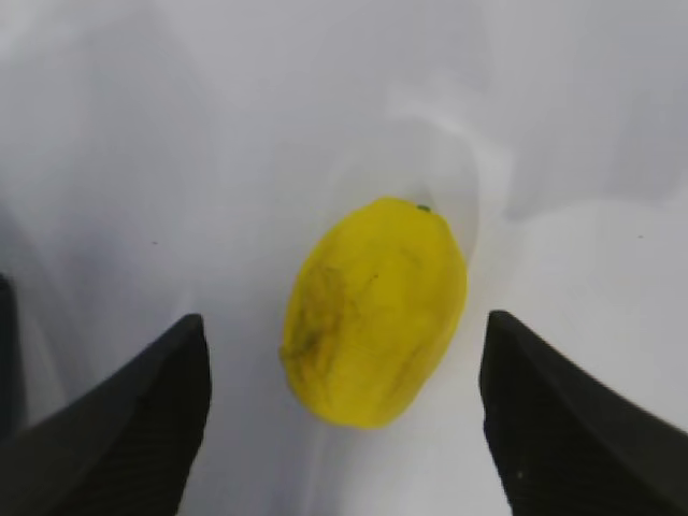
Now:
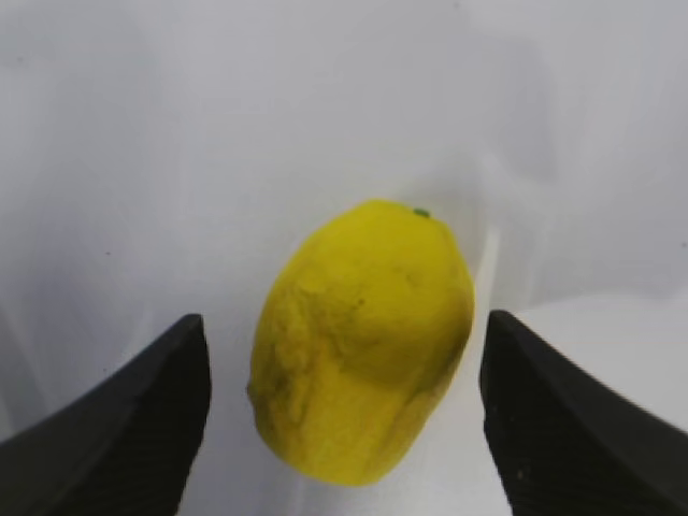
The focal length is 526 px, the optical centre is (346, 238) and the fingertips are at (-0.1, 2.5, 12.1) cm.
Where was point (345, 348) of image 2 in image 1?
[363, 312]
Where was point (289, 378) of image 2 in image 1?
[317, 338]
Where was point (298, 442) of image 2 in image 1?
[323, 388]
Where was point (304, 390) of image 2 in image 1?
[329, 347]
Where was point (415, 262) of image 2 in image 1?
[418, 246]
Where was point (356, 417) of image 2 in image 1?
[372, 368]
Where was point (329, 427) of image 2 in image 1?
[350, 375]
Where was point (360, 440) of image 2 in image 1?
[375, 386]
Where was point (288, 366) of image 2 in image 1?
[316, 328]
